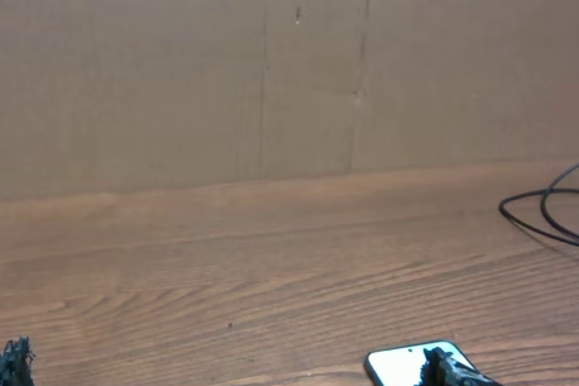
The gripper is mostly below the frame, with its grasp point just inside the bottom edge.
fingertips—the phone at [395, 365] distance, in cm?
Roughly 25.5 centimeters
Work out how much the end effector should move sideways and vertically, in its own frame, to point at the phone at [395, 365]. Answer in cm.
Right by 12.3 centimeters / down by 15.5 centimeters
